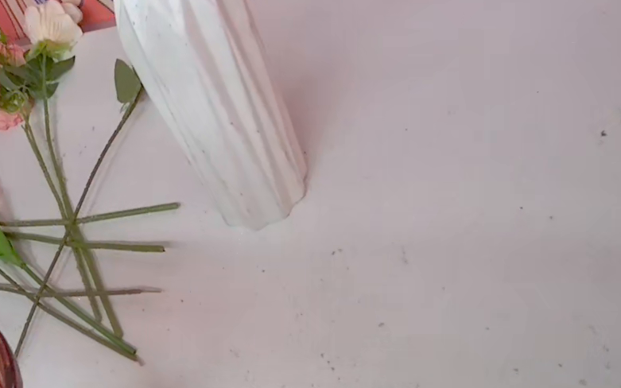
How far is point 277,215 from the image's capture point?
450 millimetres

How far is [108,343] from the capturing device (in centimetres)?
42.0

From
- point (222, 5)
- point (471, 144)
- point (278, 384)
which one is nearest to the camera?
point (222, 5)

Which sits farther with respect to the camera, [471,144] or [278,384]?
[471,144]

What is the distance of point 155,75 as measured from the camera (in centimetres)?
32.9

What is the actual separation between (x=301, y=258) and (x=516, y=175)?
0.150 m

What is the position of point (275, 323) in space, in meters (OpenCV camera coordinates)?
(-0.027, 0.091, 0.407)

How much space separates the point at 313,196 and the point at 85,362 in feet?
0.761

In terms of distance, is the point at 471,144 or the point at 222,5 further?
the point at 471,144

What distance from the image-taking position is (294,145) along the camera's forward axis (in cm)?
42.9

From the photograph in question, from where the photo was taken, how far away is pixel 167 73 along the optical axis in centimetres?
32.6

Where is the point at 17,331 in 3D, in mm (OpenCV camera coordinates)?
(-273, 122, 448)

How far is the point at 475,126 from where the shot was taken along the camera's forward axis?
0.470 metres

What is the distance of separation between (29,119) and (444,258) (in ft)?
1.642

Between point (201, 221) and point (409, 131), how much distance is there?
0.178m

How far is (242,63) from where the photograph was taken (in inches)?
13.47

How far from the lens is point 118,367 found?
40.9 centimetres

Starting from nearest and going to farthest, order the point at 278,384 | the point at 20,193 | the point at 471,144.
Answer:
1. the point at 278,384
2. the point at 471,144
3. the point at 20,193

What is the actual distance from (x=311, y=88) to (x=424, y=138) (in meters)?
0.115

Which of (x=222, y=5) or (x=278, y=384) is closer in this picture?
(x=222, y=5)

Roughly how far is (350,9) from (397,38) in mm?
66

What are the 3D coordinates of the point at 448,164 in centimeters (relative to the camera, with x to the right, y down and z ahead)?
(9.2, -1.8, 45.5)

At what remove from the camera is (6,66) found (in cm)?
62.6
